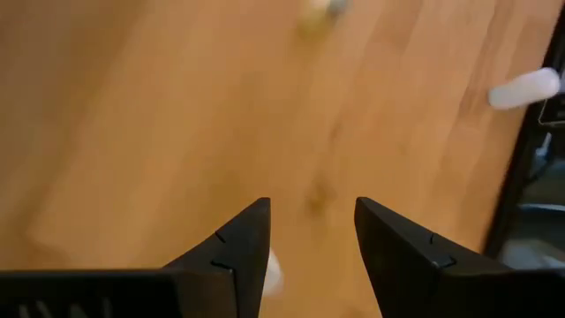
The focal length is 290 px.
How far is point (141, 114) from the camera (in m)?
0.293
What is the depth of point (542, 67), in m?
0.390
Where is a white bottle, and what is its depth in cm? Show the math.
Pixel: (536, 85)
Opposite edges: (520, 76), (529, 103)
Apparent size = √((529 − 520)² + (103 − 76)²) = 28 px
True size ≈ 3.3 cm
Distance = focal length × true size / apparent size = 290 × 3.3 / 28 = 34.2 cm
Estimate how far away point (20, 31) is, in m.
0.276
